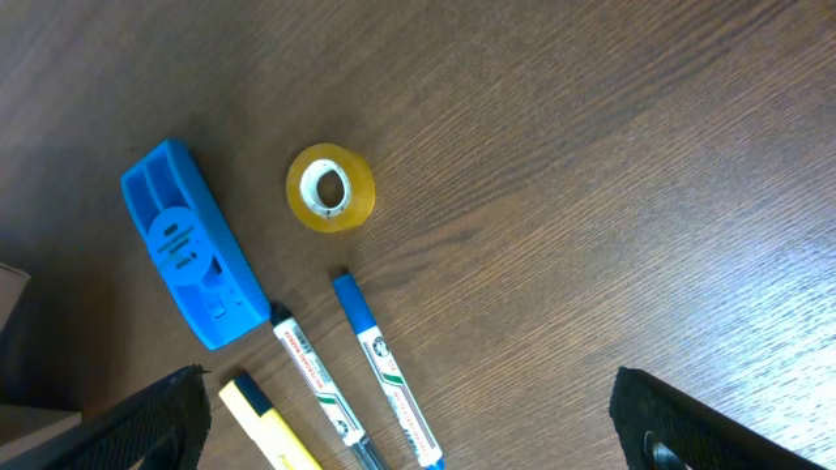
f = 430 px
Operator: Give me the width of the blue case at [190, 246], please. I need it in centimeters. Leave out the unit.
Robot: 5.7
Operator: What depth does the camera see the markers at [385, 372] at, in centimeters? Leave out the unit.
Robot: 26.8
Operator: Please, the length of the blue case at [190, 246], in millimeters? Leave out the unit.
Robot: 145
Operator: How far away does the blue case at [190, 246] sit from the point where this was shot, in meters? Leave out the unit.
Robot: 0.286
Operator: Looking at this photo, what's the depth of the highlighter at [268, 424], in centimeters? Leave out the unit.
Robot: 29.4
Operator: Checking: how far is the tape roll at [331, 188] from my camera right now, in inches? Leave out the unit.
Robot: 11.2
